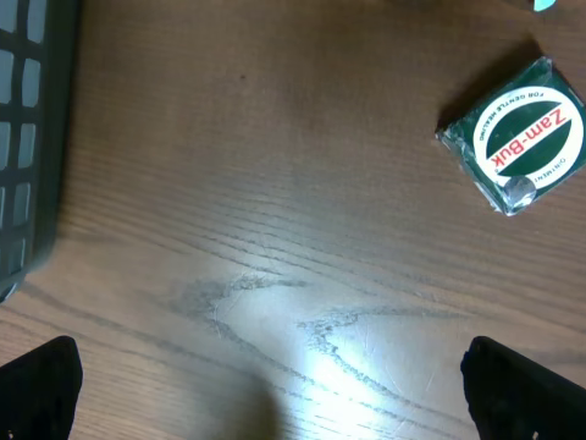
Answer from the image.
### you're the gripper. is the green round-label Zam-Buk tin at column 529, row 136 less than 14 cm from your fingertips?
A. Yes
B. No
B.

